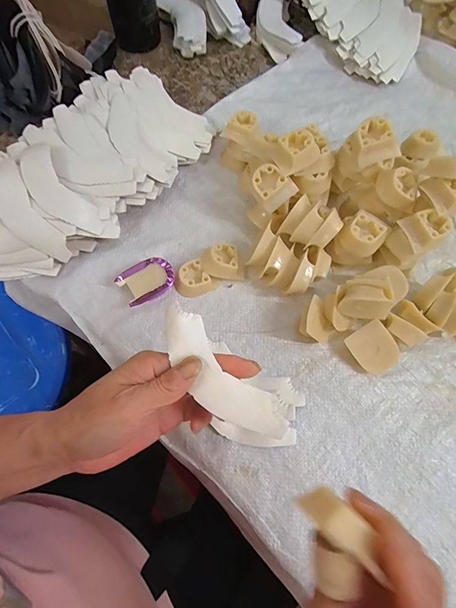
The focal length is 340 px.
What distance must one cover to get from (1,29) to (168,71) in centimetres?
19.7

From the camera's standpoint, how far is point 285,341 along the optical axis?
348 millimetres

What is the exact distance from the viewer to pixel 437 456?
1.052 feet

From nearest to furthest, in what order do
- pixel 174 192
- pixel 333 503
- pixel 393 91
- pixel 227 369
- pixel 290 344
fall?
pixel 333 503, pixel 227 369, pixel 290 344, pixel 174 192, pixel 393 91

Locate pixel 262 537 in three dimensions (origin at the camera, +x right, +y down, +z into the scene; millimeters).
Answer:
(30, 201, 294)

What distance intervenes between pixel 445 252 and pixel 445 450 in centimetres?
21.5

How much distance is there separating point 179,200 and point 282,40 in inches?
11.10

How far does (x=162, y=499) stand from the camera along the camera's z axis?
48.5cm

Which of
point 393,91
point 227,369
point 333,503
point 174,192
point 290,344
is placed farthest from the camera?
point 393,91

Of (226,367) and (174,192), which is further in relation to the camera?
(174,192)

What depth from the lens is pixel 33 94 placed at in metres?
0.402

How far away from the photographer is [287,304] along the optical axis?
0.365 metres

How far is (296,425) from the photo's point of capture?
324mm

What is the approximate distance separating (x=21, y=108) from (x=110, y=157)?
0.151 metres

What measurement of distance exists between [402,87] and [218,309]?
420mm

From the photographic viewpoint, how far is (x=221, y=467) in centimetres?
30.9

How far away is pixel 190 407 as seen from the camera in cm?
26.8

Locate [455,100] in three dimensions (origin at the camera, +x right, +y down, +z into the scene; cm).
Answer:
(31.4, -28.1, 47.1)

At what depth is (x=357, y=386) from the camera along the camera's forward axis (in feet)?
1.111

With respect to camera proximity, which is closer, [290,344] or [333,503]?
[333,503]

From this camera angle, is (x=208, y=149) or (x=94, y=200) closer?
(x=94, y=200)

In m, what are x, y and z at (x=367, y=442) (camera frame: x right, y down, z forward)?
(0.132, 0.132, 0.324)

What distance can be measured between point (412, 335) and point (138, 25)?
0.521 m
